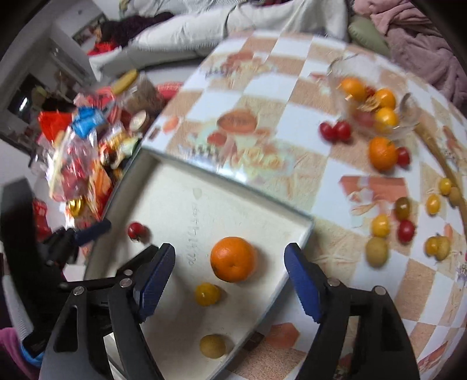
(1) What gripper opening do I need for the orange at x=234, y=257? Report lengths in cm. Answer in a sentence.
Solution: To fit around the orange at x=234, y=257, the fingers should spread 3.7 cm.
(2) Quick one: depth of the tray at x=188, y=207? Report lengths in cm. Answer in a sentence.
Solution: The photo places the tray at x=188, y=207 at a depth of 19.0 cm.
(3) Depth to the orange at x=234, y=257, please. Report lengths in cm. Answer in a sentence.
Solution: In camera coordinates, the orange at x=234, y=257 has a depth of 13.1 cm.
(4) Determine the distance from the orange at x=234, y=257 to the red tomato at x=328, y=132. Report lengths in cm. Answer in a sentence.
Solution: The distance of the orange at x=234, y=257 from the red tomato at x=328, y=132 is about 15.5 cm.
